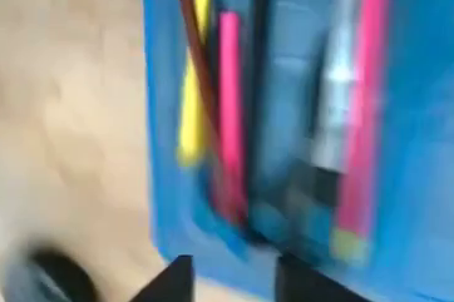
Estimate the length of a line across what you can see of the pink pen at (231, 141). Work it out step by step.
Real span: about 12.7 cm
Opposite edges: (229, 11), (233, 222)
Apparent span = sqrt((233 - 229)^2 + (222 - 11)^2) = 211 px
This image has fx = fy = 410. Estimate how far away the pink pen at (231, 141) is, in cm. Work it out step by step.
Distance = focal length * real span / apparent span = 410 * 12.7 / 211 = 24.7 cm
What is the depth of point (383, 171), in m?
0.215
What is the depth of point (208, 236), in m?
0.286
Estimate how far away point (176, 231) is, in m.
0.303
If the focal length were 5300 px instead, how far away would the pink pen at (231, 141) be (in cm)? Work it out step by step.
Distance = focal length * real span / apparent span = 5300 * 12.7 / 211 = 319.0 cm
